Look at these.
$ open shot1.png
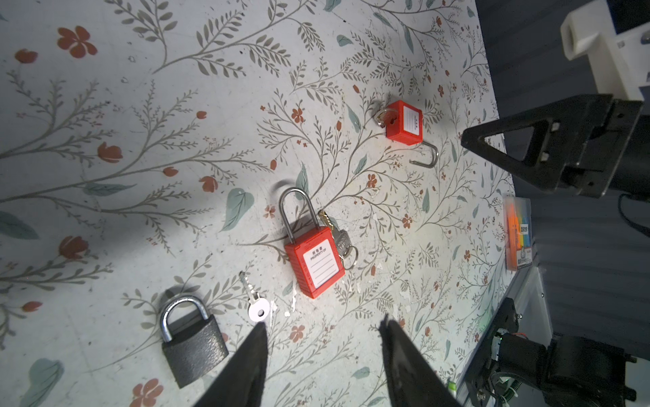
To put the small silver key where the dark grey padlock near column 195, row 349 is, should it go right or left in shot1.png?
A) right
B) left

B)

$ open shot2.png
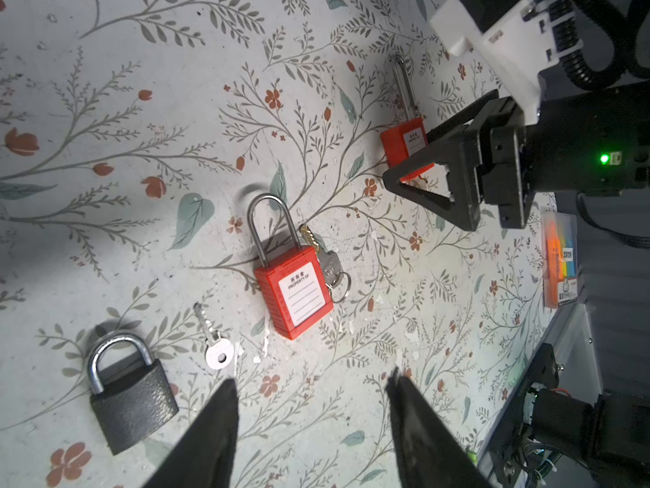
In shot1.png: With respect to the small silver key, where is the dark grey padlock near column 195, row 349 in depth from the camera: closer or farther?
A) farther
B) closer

B)

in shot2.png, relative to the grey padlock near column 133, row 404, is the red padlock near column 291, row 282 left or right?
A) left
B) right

B)

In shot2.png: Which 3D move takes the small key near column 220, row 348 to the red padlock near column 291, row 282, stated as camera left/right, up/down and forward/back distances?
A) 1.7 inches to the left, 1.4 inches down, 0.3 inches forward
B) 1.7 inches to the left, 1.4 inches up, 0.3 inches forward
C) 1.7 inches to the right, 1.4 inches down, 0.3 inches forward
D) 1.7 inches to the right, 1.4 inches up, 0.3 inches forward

D)

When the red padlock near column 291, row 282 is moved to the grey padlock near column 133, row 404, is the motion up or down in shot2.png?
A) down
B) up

A)

